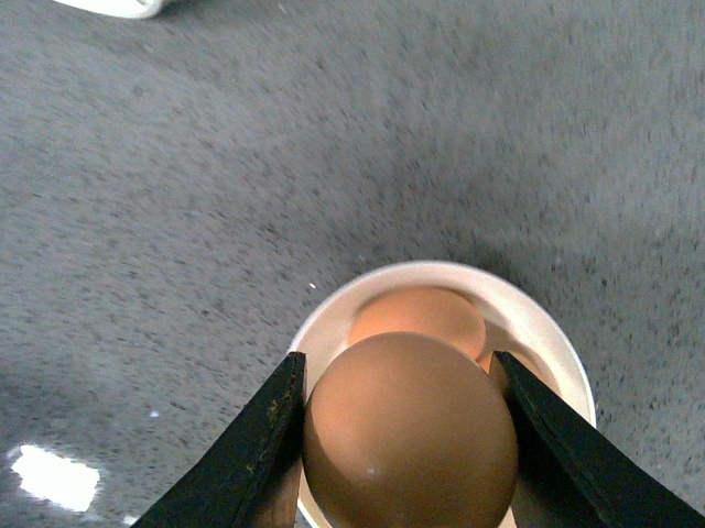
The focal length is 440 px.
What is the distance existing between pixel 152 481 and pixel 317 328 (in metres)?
0.124

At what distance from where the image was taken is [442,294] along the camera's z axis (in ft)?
0.574

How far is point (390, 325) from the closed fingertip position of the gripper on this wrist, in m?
0.072

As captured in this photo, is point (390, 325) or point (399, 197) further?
point (399, 197)

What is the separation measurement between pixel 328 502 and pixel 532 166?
192 millimetres

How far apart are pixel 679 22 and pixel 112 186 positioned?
309 millimetres

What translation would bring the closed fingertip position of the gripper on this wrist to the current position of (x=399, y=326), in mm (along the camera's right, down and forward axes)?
(10, 0, 70)

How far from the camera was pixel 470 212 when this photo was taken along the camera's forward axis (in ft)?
0.707

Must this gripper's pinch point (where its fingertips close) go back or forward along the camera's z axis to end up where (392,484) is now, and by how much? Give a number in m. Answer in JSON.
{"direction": "back", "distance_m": 0.029}

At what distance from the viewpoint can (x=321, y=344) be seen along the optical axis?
177 mm

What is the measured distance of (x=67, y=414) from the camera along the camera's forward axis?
0.222 meters

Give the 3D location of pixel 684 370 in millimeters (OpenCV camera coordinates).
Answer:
(150, 46, 196)

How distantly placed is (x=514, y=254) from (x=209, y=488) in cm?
18.2

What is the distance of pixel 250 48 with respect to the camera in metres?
0.243

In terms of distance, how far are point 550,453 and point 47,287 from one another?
0.256m

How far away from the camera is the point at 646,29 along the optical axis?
22.3cm

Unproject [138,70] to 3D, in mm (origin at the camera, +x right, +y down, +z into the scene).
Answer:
(-123, -113, 248)

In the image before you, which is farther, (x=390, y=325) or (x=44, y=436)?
(x=44, y=436)

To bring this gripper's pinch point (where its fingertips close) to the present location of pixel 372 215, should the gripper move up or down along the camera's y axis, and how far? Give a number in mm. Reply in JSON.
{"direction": "up", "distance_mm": 50}

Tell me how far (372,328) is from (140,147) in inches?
6.61

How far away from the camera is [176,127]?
24.0 centimetres

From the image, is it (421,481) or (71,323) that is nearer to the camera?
(421,481)

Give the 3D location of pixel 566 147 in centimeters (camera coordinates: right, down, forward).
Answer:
(10.6, -6.1, 21.7)

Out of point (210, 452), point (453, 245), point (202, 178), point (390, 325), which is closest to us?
point (210, 452)

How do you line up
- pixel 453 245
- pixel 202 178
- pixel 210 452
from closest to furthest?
pixel 210 452 < pixel 453 245 < pixel 202 178

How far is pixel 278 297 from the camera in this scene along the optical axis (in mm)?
219

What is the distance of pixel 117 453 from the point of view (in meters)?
0.217
